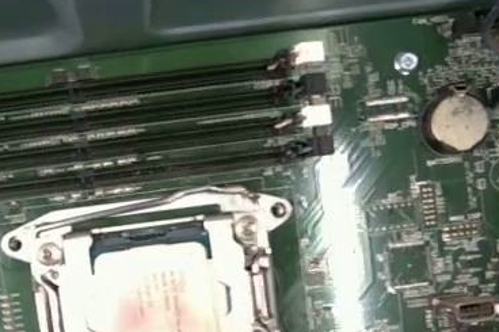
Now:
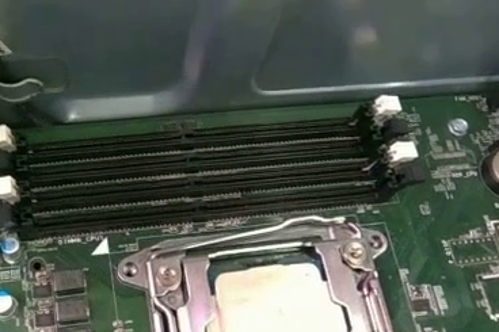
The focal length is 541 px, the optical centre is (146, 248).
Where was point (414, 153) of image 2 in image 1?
[326, 118]
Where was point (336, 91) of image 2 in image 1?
[258, 23]
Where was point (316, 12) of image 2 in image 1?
out of view
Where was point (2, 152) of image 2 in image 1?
out of view
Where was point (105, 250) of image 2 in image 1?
out of view
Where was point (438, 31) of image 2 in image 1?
out of view
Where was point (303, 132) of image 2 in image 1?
[211, 80]
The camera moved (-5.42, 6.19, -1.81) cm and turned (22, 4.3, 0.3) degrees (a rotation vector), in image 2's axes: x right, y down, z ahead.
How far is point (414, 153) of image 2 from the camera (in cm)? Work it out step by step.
In image 1: (326, 118)
Lens distortion: small
With the camera's turn undone = (326, 118) rotated by (-22, -4.3, -0.3) degrees = (279, 329)
Parallax in y = 329 - 153 = 176 px
Pixels from centre = 329 - 248 = 81 px
Depth = (focal length * move down - pixels from centre * move ahead) / parallax = (541 * 6.19 - 81 * (-1.81)) / 176 = (3348.79 - (-146.61)) / 176 = 3495.4 / 176 = 19.9 cm
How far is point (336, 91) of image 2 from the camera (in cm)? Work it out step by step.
In image 1: (258, 23)
Lens distortion: small
With the camera's turn undone = (258, 23) rotated by (-22, -4.3, -0.3) degrees = (208, 243)
Parallax in y = 243 - 91 = 152 px
Pixels from centre = 243 - 248 = -5 px
Depth = (focal length * move down - pixels from centre * move ahead) / parallax = (541 * 6.19 - (-5) * (-1.81)) / 152 = (3348.79 - 9.05) / 152 = 3339.74 / 152 = 22.0 cm
